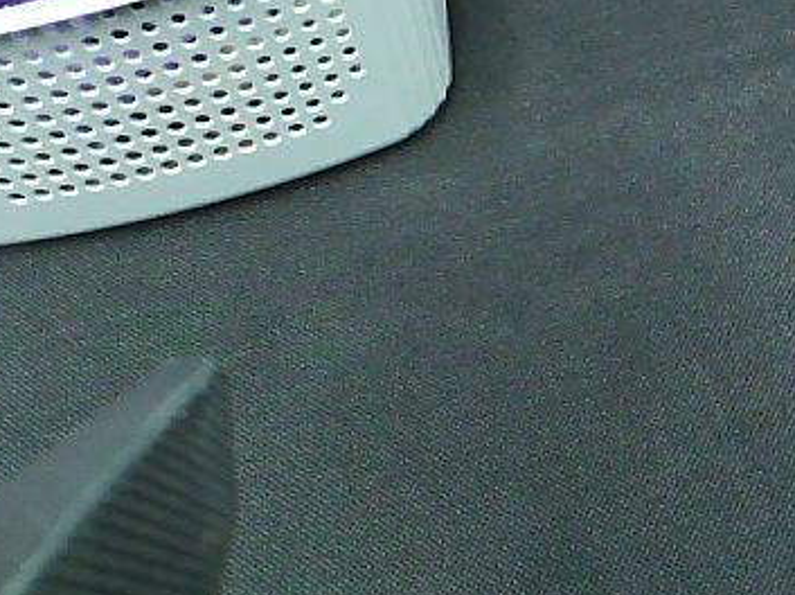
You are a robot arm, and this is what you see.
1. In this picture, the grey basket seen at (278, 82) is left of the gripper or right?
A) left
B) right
A) left
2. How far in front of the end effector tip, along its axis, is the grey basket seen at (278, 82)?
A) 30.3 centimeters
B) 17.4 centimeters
A) 30.3 centimeters
